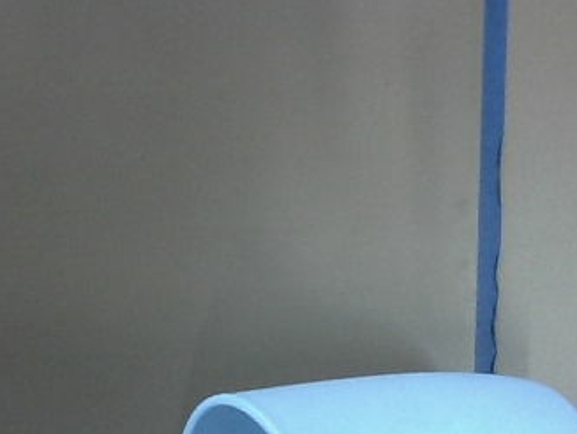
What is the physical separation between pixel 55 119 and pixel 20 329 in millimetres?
54

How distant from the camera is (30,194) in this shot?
210mm

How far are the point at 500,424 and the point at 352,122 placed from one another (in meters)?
0.098

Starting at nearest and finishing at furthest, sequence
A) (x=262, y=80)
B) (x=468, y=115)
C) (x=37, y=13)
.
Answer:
1. (x=37, y=13)
2. (x=262, y=80)
3. (x=468, y=115)

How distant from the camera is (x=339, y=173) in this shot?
0.249 m

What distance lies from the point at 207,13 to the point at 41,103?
5.1cm

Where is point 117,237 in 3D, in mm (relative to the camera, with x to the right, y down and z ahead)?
(-45, 6, 221)

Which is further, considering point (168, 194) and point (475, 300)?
point (475, 300)

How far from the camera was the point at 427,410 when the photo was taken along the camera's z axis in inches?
8.02

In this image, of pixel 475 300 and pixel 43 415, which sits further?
pixel 475 300

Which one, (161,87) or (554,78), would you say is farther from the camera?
(554,78)

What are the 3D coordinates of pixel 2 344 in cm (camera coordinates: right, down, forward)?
(-7.3, 3.3, 21.0)

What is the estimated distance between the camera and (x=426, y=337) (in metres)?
0.270

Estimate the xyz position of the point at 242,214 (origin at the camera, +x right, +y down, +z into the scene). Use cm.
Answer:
(-1.3, -0.1, 23.6)

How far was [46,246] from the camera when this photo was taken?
0.213 meters

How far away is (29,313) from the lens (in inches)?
8.36

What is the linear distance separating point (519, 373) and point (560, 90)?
0.100 m

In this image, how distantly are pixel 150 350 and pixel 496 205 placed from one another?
0.126m

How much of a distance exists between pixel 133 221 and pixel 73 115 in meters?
0.031

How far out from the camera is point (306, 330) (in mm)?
249

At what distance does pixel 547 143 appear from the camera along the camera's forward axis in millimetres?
285

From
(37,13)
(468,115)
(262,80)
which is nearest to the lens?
(37,13)

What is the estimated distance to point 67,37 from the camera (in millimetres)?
211
